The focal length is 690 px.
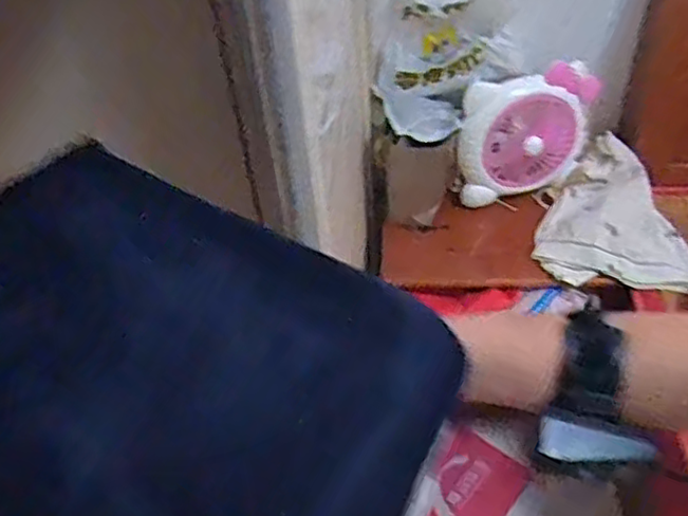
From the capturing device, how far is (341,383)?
0.340m

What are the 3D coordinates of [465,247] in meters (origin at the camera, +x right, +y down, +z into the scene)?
(0.234, -0.019, 1.315)

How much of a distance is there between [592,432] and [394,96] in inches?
38.72

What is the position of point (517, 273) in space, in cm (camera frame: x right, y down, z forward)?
(32.1, 2.8, 126.4)

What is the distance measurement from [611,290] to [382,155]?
474 millimetres

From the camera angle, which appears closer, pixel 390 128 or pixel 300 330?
pixel 300 330

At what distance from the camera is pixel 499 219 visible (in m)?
1.317

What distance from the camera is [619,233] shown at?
1.235 m

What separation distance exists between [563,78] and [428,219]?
35.2cm

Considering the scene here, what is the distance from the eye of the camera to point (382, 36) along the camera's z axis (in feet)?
4.140

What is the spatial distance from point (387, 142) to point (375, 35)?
0.657 ft

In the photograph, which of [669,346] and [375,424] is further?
[669,346]

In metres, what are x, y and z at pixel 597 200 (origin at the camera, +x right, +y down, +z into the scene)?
(0.474, -0.108, 1.274)

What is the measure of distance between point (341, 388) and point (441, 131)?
97.3 centimetres

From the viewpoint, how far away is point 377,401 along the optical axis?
337 millimetres

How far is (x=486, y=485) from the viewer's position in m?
1.371

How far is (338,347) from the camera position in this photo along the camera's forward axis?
0.338m

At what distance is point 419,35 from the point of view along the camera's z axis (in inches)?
50.04

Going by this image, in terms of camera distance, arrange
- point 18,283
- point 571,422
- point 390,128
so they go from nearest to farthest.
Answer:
1. point 18,283
2. point 571,422
3. point 390,128

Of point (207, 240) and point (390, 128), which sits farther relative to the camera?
point (390, 128)

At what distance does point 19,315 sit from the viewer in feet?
1.060

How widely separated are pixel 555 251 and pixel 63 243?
1033 millimetres

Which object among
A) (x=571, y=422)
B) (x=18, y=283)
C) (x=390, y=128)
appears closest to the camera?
(x=18, y=283)
